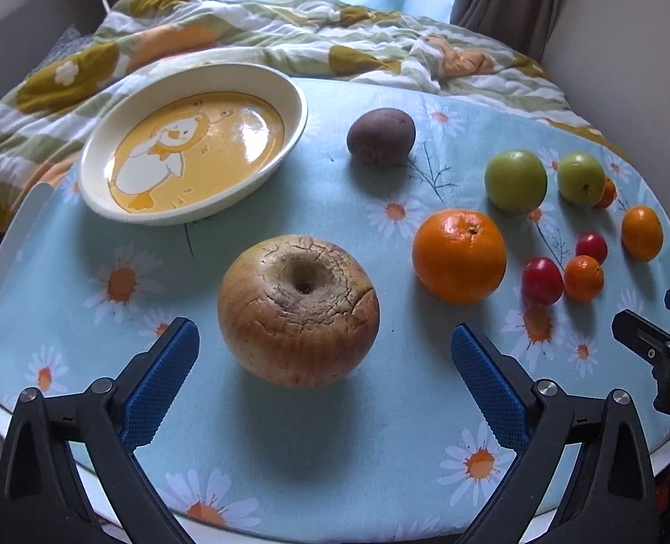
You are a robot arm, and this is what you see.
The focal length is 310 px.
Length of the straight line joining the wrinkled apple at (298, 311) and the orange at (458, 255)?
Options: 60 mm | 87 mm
87 mm
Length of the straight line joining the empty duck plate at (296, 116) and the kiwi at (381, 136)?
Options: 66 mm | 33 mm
66 mm
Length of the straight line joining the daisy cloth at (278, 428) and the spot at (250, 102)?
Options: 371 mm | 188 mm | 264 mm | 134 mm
264 mm
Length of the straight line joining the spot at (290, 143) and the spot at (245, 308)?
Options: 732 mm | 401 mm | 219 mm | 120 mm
120 mm
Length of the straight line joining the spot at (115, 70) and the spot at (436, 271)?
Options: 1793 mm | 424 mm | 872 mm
872 mm
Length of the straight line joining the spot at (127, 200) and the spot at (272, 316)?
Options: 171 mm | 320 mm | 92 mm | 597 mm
171 mm
